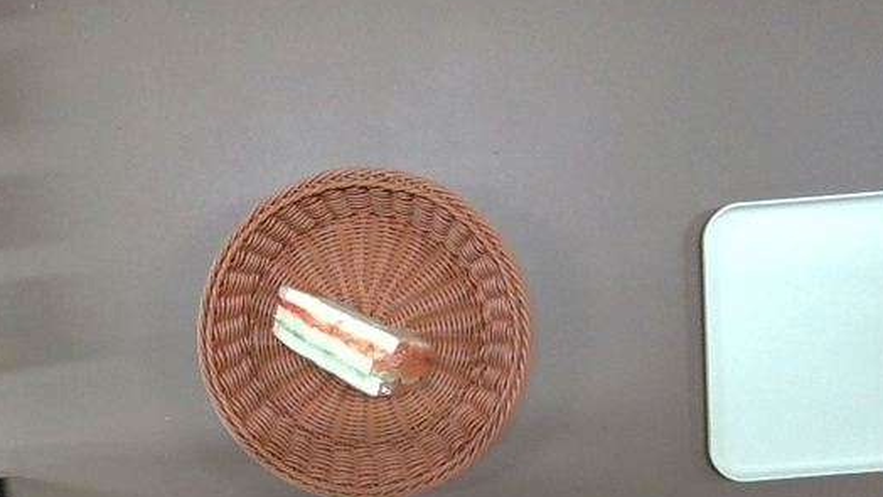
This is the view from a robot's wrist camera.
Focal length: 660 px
Teleop here, how wide is the sandwich at (x=351, y=342) so I can set the jaws? Use mm. Just the number. Answer: 55
Longest visible extent of the sandwich at (x=351, y=342)? Use mm. Just the number. Answer: 142
Which one is less deep in the scene, the basket at (x=364, y=450) or the sandwich at (x=351, y=342)? Answer: sandwich
